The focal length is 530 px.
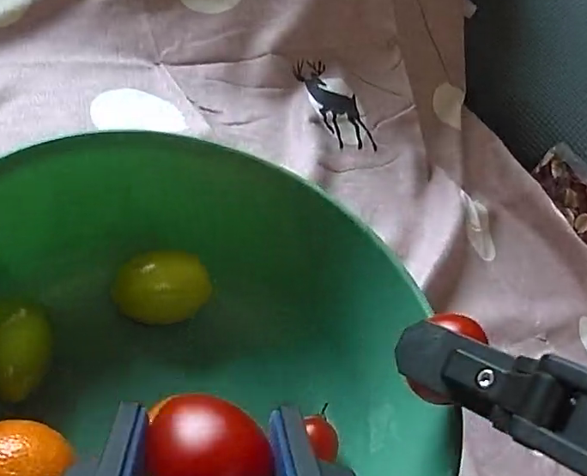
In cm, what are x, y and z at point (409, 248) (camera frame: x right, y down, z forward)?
(9.0, 0.7, 40.0)

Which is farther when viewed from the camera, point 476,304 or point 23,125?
point 476,304

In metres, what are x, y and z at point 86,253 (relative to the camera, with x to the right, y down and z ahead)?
(-0.097, 0.006, 0.233)

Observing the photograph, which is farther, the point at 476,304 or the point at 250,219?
the point at 476,304

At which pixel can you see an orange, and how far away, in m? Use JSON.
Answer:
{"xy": [13, 471], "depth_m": 0.134}

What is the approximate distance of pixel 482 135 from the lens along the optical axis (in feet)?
1.925

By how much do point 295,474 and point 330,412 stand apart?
15.2 cm

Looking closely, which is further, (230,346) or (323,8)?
(323,8)

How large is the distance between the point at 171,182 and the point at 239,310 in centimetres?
7.3

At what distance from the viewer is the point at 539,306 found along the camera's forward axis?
45.4cm

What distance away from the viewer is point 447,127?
0.563 meters

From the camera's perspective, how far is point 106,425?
19.9 centimetres

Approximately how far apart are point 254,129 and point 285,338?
0.210 metres

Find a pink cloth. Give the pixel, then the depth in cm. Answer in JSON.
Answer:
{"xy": [43, 29], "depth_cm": 37.7}

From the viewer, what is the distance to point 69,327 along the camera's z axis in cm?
22.0

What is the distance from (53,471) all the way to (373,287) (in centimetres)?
15.4

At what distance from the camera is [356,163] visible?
45.5cm

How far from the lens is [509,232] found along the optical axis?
532 mm

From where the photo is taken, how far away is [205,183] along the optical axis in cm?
24.1
